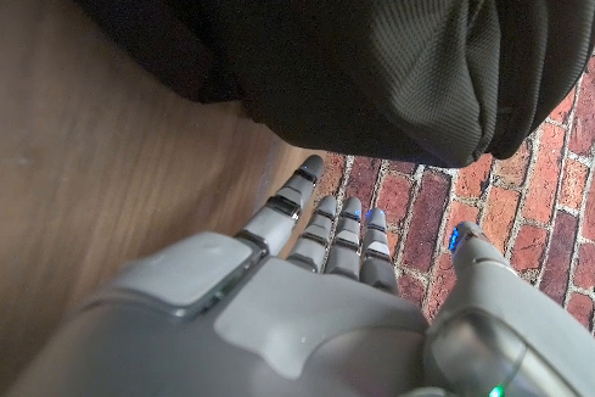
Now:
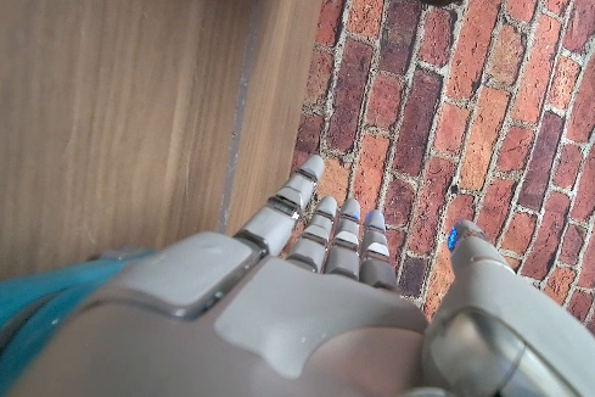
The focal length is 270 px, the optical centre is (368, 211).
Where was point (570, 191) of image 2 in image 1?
[592, 293]
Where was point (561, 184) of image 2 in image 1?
[582, 285]
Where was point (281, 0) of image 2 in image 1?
hidden
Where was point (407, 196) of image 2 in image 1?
[416, 293]
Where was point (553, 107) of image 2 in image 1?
[565, 207]
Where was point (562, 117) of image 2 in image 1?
[576, 216]
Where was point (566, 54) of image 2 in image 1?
[573, 156]
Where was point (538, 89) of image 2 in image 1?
[548, 190]
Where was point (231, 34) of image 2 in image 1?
[245, 185]
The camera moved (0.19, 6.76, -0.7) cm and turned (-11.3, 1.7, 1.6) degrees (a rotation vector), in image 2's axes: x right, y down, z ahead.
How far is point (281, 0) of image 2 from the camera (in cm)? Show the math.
In image 1: hidden, so can't triangulate
Estimated depth ~ 28.9 cm
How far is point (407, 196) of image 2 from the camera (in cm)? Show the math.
In image 1: (416, 293)
Lens distortion: small, but non-square pixels can throw off triangulation
Estimated depth ~ 55.8 cm
